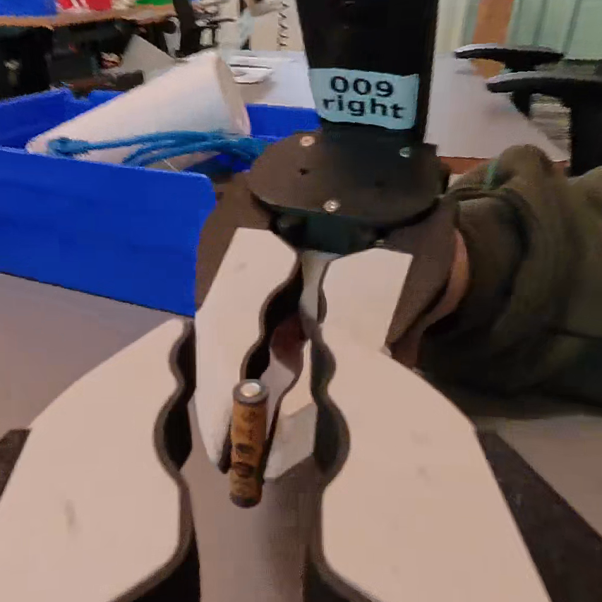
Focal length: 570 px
Prompt: What is the depth value of the white roll near (x=152, y=117)? (Unit: inches)
Response: 18.3 inches.

Prompt: Give the 3D distance separating the white roll near (x=152, y=117) and the battery near (x=249, y=440). (Unit: inches)
Response: 14.7 inches.

Prompt: From where the camera sits, does the battery near (x=249, y=440) lie nearer than point (x=560, y=96)? Answer yes or no.
Response: Yes.

Prompt: How far does the blue bin near (x=56, y=212) lie from the point of view of this shot? (Unit: inches)
Response: 15.0 inches.

Prompt: how far point (x=550, y=495) from the blue bin near (x=56, y=212)
(Unit: inches)
Response: 14.6 inches.

Prompt: Estimate the camera's range to point (x=483, y=195). (Unit: inches)
Response: 12.0 inches.

Prompt: Say the depth of point (x=400, y=536). (Unit: inches)
Response: 2.8 inches.

